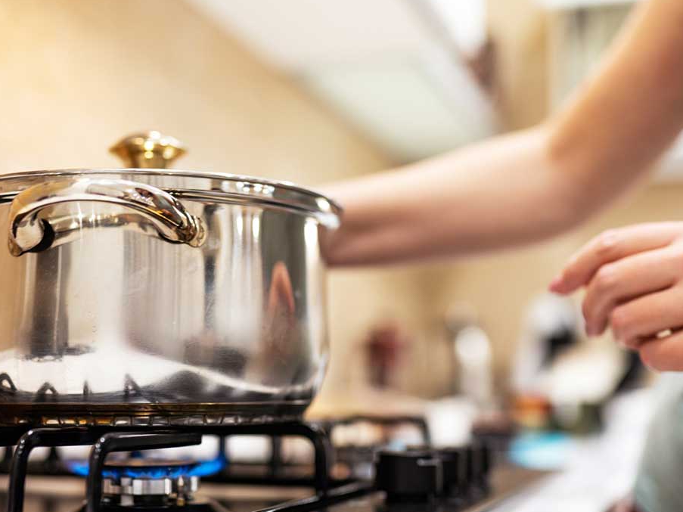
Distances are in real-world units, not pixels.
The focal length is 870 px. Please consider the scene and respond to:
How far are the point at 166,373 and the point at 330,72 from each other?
4.10 ft

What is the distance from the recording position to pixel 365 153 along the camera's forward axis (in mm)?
2205

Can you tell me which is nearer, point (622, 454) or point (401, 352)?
point (622, 454)

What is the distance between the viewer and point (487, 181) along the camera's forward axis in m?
0.76

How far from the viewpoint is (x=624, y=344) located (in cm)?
51

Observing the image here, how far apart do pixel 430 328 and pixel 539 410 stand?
1.07 metres

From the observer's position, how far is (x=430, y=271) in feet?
8.94

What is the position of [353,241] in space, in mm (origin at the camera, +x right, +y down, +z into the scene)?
(11, -13, 762)

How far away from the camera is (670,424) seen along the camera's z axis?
2.32 feet

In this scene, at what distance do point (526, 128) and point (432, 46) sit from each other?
131cm

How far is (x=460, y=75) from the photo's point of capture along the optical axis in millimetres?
1666

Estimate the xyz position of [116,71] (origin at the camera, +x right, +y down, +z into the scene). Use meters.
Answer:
(-0.30, -0.25, 1.16)

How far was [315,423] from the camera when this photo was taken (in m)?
0.55

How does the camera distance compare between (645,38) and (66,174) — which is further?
(645,38)

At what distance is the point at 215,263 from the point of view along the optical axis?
44 cm

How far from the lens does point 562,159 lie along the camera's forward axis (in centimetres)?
75

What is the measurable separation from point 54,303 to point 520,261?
2.33 m

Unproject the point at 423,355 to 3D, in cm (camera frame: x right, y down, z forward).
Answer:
(26, 31, 268)

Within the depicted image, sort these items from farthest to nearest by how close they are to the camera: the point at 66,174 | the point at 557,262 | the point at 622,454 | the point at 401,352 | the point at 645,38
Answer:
the point at 557,262 → the point at 401,352 → the point at 622,454 → the point at 645,38 → the point at 66,174

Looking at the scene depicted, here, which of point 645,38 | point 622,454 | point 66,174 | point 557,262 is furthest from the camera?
point 557,262

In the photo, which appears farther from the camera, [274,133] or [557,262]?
[557,262]

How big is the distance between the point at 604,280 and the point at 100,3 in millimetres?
855

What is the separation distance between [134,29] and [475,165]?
2.10 ft
